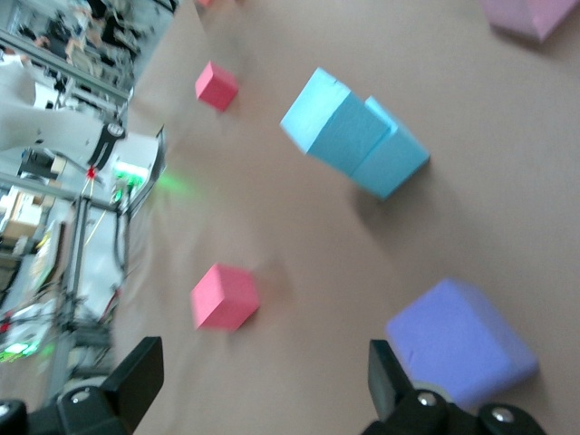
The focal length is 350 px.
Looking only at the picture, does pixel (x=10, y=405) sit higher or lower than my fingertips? lower
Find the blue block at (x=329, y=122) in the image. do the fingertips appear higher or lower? lower
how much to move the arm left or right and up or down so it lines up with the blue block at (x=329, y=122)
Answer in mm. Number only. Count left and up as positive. [-43, 124]
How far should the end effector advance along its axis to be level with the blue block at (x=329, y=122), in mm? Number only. 140
